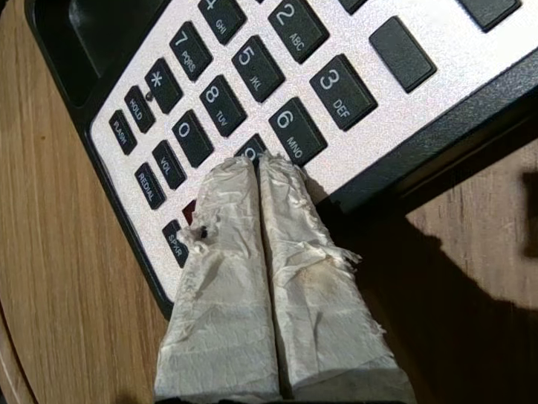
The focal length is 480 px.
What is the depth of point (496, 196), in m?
0.13
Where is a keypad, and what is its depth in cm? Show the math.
Location: (302, 33)
Edge pixels: (280, 38), (315, 13)
Size in pixels = sqrt((315 - 280)^2 + (38 - 13)^2) = 43 px
True size: about 1.0 cm
Depth = focal length * true size / size in pixels = 480 * 1.0 / 43 = 11.2 cm
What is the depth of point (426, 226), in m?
0.14
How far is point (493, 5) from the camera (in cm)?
9.1
